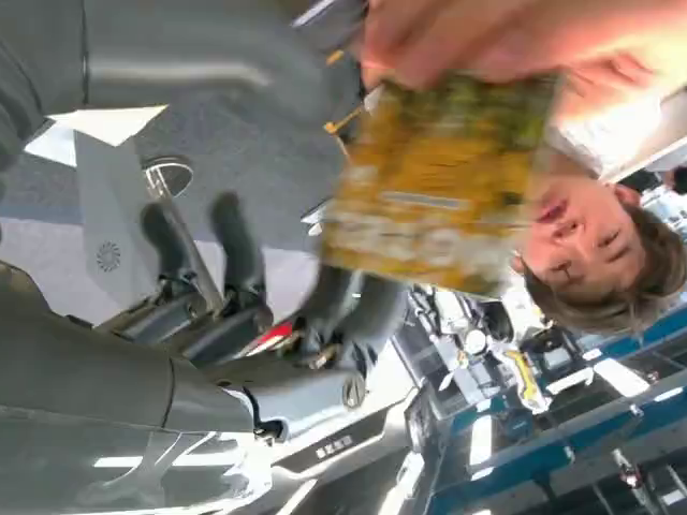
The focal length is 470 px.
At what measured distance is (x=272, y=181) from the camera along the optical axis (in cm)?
263.6

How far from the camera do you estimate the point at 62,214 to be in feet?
6.058

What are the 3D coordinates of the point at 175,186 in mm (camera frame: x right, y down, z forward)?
(-805, -342, 2182)

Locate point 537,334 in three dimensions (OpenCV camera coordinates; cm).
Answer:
(77.4, 30.9, 189.9)

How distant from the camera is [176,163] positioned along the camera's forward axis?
79.95 inches

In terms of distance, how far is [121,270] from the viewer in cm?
134.4

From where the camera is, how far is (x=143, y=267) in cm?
132.7

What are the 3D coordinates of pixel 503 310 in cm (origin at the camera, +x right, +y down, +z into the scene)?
(63.4, 21.2, 187.6)

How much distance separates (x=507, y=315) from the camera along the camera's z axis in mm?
1868

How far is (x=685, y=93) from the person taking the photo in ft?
8.128

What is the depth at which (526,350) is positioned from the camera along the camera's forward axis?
1.948 m

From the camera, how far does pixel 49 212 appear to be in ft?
5.895
